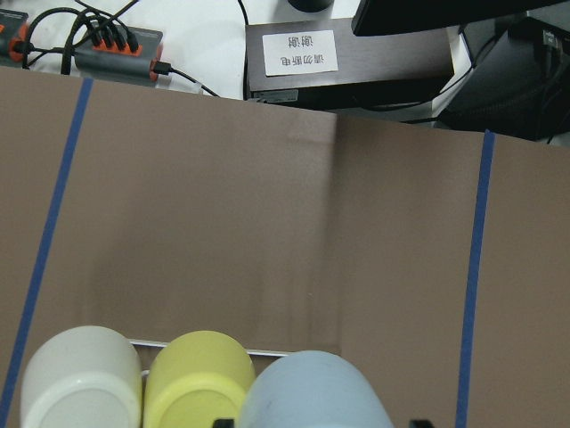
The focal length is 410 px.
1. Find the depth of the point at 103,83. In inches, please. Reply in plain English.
Roughly 16.1 inches.
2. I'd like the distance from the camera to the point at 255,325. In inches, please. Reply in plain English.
14.7 inches or so.
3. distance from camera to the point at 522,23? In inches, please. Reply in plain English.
18.5 inches.
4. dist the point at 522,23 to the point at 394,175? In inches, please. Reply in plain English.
That's roughly 10.0 inches.
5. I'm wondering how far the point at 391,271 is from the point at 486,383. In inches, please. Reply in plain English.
Estimated: 5.1 inches.
